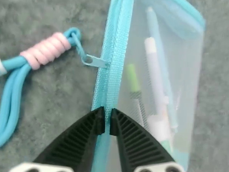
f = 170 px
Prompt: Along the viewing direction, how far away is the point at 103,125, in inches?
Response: roughly 4.9 inches

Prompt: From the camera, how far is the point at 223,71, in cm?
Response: roughly 27.1 centimetres

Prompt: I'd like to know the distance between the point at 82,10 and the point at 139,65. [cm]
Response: roughly 7.6 centimetres

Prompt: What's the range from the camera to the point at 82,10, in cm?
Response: roughly 15.4 centimetres

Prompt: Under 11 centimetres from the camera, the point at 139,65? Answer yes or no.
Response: no

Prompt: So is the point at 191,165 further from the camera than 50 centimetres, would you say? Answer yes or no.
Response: no

